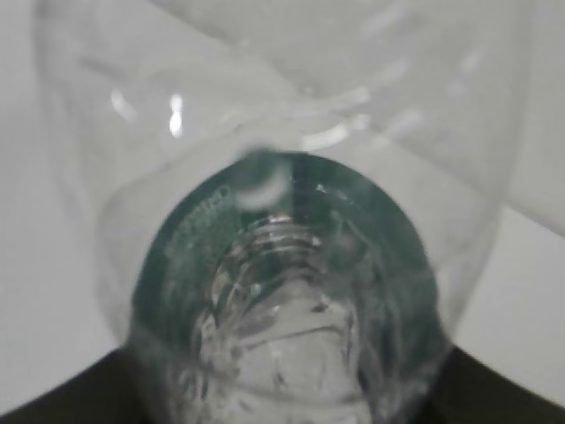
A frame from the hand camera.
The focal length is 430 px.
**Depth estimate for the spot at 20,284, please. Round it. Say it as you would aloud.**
twenty-six centimetres

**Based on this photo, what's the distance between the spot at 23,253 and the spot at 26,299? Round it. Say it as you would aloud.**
three centimetres

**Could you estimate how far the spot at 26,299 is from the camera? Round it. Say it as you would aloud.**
twenty-five centimetres

